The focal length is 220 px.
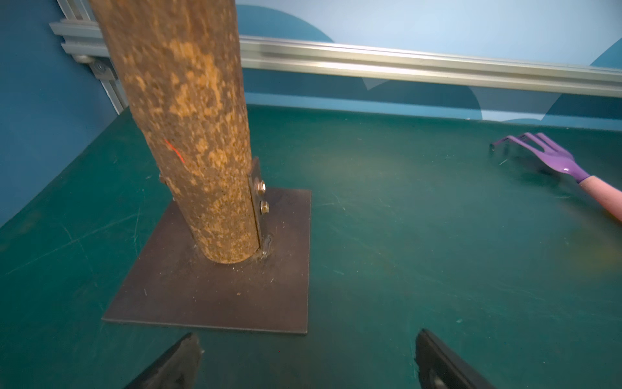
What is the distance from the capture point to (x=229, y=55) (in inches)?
3.78

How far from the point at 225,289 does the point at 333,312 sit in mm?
85

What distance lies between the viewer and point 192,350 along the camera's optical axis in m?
0.087

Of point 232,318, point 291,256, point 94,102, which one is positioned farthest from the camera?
point 94,102

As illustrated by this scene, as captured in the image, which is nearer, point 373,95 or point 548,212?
point 548,212

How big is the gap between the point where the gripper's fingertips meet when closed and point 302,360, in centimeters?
6.8

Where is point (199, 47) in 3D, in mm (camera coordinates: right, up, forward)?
(-42, 58, 85)

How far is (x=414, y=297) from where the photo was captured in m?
0.178

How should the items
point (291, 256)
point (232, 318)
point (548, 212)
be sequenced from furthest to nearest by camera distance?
point (548, 212) → point (291, 256) → point (232, 318)

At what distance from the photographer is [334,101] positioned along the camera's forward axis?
392 millimetres

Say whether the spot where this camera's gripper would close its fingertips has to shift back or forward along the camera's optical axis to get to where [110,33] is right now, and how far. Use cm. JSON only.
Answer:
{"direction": "back", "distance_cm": 1.7}

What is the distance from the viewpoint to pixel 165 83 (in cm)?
8.8

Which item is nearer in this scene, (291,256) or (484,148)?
(291,256)

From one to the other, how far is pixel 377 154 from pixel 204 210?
0.237 m

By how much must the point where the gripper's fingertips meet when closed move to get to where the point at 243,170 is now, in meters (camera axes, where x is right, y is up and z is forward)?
(-0.039, 0.071, 0.037)

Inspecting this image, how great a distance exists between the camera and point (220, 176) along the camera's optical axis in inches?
4.88

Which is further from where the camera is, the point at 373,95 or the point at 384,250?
the point at 373,95

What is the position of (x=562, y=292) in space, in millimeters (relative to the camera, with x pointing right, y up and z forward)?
(223, -68, 189)

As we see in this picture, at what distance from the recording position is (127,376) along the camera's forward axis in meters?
0.135

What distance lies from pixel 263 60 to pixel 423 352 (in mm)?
345

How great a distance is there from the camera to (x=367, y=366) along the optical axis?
0.480ft

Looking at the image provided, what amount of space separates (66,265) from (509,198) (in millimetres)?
447

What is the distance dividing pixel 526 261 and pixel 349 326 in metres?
0.186

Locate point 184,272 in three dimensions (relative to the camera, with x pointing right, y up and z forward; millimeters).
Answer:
(-100, -49, 178)

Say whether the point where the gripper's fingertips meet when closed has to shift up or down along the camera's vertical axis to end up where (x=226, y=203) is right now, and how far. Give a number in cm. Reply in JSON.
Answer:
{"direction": "up", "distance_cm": 5.3}

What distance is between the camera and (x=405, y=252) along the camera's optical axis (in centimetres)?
20.4

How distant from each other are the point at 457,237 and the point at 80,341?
12.46 inches
